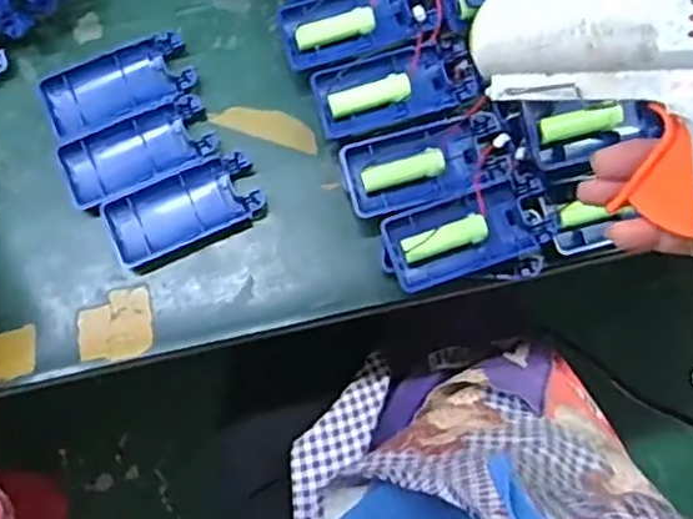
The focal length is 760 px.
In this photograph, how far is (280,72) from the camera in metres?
0.482

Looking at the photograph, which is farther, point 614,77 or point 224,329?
point 224,329

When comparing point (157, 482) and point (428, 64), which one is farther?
point (157, 482)

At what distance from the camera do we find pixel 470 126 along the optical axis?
1.461 ft

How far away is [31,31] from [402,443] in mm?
359

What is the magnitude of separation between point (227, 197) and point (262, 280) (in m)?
0.055

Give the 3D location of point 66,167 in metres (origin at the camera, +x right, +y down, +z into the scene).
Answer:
(-0.169, -0.056, 0.453)

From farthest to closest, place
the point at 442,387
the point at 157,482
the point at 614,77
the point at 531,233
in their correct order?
1. the point at 157,482
2. the point at 442,387
3. the point at 531,233
4. the point at 614,77

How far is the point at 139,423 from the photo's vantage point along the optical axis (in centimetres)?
112.6

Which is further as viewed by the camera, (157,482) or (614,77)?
(157,482)

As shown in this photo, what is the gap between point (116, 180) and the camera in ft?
1.505

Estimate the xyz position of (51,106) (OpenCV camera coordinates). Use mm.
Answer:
(-182, -94, 461)

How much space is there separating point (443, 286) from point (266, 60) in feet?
0.604

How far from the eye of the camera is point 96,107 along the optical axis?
1.533ft

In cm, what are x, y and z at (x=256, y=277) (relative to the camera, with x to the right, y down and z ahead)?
(-5.4, 1.1, 45.2)

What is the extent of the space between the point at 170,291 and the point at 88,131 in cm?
11.1

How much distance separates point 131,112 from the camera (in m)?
0.457

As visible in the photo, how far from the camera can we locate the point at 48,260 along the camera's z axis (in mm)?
456

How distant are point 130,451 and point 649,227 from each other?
3.152 feet

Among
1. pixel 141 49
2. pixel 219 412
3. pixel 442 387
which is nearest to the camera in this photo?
pixel 141 49

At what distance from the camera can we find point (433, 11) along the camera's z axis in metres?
0.458

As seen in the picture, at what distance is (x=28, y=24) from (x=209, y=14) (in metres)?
0.110

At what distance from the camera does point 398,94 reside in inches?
17.64
